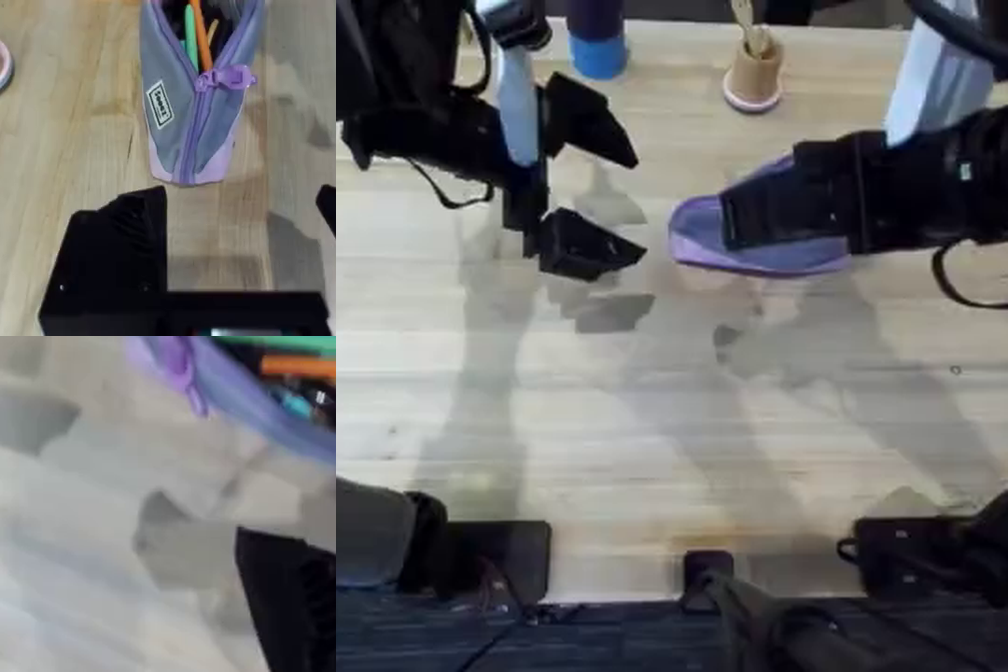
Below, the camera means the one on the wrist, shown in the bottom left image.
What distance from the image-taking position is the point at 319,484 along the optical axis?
36.0 centimetres

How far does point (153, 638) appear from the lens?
39.7 centimetres

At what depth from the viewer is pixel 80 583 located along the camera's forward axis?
0.405 m

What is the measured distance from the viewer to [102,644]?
407 millimetres

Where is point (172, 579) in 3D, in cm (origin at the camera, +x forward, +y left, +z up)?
(38.9, -0.2, -5.4)

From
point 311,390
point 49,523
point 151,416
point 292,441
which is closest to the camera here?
point 292,441

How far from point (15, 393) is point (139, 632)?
20.2cm

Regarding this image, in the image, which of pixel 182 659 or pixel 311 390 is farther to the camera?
pixel 182 659

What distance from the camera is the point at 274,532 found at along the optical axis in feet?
1.211

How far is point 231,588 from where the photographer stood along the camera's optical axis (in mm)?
380

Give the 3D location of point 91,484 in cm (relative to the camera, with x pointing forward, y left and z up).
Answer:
(39.4, 5.7, 1.4)

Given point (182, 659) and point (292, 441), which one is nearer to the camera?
point (292, 441)

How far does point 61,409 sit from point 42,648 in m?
0.187

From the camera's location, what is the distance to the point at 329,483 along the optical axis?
359 mm

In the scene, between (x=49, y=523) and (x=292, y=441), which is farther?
(x=49, y=523)

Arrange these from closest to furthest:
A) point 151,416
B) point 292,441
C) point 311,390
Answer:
point 292,441 → point 311,390 → point 151,416

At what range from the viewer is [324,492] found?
36.0 centimetres

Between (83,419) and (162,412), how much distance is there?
5.9 cm

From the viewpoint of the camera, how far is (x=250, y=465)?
14.49 inches

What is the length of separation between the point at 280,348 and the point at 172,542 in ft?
0.485

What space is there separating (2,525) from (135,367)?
0.160 metres

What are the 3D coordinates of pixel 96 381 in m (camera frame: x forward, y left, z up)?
(0.384, 0.051, 0.088)

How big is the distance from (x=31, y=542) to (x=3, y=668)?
0.109 metres
